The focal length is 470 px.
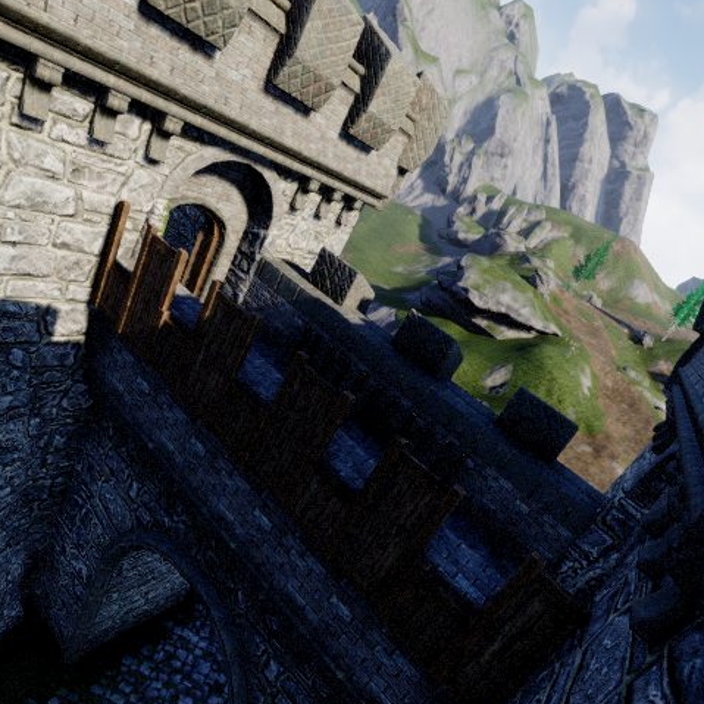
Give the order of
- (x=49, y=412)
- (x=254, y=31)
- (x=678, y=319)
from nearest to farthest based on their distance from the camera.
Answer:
(x=254, y=31) < (x=49, y=412) < (x=678, y=319)

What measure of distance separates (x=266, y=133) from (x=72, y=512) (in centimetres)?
1042

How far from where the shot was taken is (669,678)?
2.55m

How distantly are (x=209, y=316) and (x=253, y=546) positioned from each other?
3.89 metres

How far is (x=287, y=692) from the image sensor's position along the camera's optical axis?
812cm

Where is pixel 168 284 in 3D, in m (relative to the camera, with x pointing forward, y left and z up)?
(8.31, 3.15, 1.13)

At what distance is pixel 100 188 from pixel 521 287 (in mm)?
49363

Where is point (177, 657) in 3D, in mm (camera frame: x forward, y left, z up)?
(14076, 5359, -9446)

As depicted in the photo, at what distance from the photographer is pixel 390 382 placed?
10.4 meters

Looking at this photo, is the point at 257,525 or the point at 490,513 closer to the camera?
the point at 257,525

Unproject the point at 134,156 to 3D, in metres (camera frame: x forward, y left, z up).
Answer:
(8.92, 3.93, 3.51)

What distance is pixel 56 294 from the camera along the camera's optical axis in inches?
366

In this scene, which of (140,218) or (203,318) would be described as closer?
(203,318)

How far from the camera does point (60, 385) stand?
1050cm

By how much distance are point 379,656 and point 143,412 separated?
20.4 feet

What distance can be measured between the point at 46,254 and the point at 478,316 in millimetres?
47843

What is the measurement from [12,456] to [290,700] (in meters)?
7.67

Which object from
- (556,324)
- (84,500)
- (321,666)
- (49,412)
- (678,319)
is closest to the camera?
(321,666)

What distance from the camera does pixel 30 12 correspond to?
21.1 feet

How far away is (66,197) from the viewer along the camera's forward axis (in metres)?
8.49

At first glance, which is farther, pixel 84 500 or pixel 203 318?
pixel 84 500

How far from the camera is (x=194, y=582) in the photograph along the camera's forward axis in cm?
910

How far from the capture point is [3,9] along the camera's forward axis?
6.31 meters
